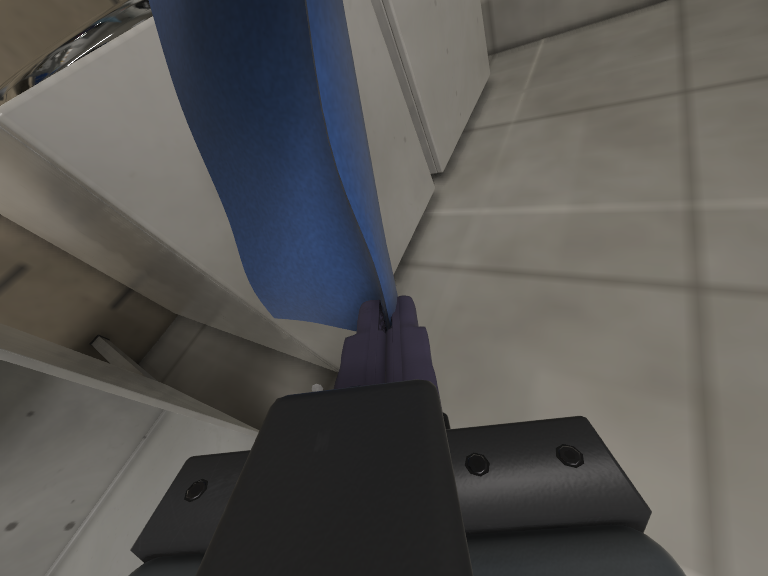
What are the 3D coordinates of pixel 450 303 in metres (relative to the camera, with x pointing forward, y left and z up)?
(0.668, -0.148, -0.034)

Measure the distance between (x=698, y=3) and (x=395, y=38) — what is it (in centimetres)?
104.1

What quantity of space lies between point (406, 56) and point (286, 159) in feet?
2.38

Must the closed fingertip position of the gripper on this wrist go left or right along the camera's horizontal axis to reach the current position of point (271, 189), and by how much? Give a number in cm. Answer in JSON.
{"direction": "left", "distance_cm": 7.0}

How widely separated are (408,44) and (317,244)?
756 millimetres

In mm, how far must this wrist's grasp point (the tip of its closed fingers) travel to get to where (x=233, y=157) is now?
134

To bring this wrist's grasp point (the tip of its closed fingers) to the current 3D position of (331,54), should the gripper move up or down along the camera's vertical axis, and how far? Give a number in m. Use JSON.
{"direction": "up", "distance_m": 0.094}

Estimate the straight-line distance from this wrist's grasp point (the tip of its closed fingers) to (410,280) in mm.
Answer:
603

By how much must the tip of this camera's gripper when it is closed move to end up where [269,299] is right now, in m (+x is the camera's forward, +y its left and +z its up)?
(0.064, 0.088, 0.009)

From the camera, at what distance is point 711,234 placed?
0.53m

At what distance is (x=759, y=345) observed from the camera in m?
0.42

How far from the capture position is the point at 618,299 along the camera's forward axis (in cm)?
53.0

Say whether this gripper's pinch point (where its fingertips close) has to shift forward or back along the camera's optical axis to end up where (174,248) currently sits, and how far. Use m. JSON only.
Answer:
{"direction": "forward", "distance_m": 0.197}

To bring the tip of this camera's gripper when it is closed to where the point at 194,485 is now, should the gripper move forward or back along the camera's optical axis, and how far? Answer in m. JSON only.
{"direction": "back", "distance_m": 0.090}

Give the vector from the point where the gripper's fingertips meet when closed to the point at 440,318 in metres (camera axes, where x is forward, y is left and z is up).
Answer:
(0.499, -0.120, -0.049)

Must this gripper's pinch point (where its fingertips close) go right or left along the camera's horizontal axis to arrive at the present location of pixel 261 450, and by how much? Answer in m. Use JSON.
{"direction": "left", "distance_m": 0.022}

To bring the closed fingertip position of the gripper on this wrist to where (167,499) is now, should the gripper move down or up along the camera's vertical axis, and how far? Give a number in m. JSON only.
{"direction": "down", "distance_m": 0.029}

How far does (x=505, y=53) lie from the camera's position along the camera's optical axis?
1290 mm

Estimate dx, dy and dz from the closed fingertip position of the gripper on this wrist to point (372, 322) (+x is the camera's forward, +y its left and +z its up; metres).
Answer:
(-0.025, 0.008, 0.002)

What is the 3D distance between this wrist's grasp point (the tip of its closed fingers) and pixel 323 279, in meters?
0.06
